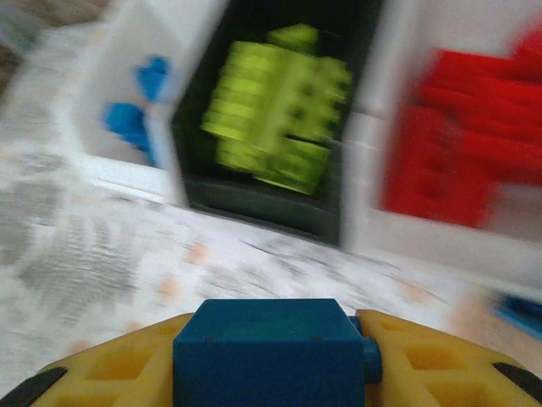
Q1. What's the depth of the dark blue brick @ (267, 352) in this frame?
(A) 498 mm (B) 69 mm (C) 134 mm (D) 258 mm
A1. (B) 69 mm

Q2. Of point (529, 329) and point (111, 58), which is a longer way from the camera?
(A) point (111, 58) (B) point (529, 329)
A2. (A) point (111, 58)

Q3. i need the depth for point (129, 150)
(A) 313 mm (B) 602 mm
A3. (A) 313 mm

Q4. Estimate the distance between the camera and point (417, 60).
(A) 1411 mm (B) 386 mm (C) 202 mm (D) 737 mm
A4. (C) 202 mm

